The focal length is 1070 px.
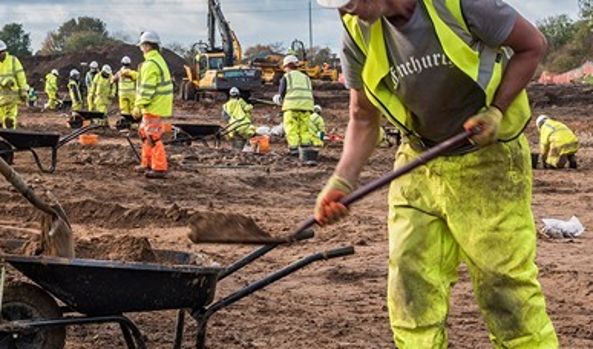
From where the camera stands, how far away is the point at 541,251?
875 centimetres

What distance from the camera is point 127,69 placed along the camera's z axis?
23449mm

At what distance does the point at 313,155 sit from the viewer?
1706 centimetres

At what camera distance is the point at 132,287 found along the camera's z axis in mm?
4147

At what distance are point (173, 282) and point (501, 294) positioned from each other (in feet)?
4.06

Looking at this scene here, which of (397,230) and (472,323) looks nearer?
(397,230)

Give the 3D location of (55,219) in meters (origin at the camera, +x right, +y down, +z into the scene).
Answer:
(-1.04, 0.20, 4.57)

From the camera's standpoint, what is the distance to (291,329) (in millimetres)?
5766

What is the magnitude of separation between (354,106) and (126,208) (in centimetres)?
623

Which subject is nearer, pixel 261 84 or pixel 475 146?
pixel 475 146

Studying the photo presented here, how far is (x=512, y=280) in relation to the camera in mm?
4031

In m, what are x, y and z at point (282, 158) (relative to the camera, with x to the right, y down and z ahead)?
(-0.23, -0.26, 17.35)

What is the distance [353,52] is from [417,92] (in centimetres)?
32

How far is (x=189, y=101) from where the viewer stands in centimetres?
3749

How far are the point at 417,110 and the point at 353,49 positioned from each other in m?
0.35

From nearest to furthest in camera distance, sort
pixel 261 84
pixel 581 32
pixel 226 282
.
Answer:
1. pixel 226 282
2. pixel 261 84
3. pixel 581 32

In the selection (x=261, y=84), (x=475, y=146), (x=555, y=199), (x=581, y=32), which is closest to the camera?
(x=475, y=146)

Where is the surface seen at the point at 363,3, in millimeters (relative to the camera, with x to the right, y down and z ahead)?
(244, -619, 3869)

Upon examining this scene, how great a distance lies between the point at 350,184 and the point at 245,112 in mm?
15969

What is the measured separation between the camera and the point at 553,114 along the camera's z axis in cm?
3546

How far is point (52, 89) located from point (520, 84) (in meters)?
32.5

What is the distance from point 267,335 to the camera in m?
5.58

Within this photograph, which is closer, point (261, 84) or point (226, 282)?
point (226, 282)
